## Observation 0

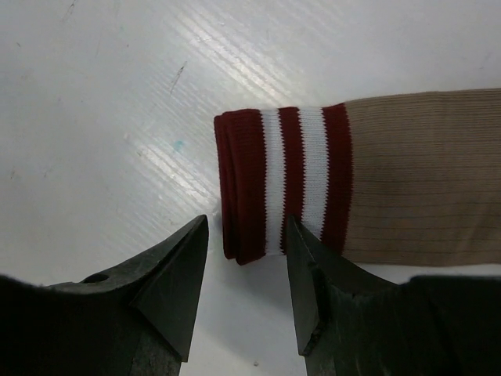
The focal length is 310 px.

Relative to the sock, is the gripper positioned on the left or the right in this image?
left
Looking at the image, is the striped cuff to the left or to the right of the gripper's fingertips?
right
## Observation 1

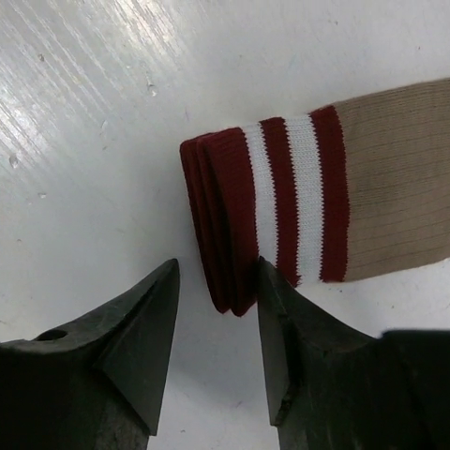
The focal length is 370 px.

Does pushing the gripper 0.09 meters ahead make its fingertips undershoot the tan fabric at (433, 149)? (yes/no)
no
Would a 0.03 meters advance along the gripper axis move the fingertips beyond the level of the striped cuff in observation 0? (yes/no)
yes
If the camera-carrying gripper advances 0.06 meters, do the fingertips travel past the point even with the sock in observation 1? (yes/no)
yes
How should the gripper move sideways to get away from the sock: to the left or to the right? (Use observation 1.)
left
